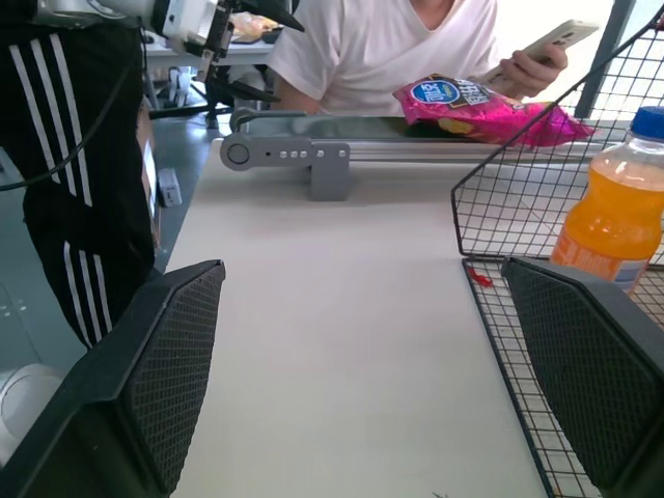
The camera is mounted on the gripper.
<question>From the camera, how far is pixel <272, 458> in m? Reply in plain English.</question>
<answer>Roughly 0.230m.</answer>
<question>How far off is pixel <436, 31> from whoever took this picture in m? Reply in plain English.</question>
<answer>0.782m, roughly.</answer>
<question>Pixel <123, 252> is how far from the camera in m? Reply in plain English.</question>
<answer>Close to 0.876m.</answer>
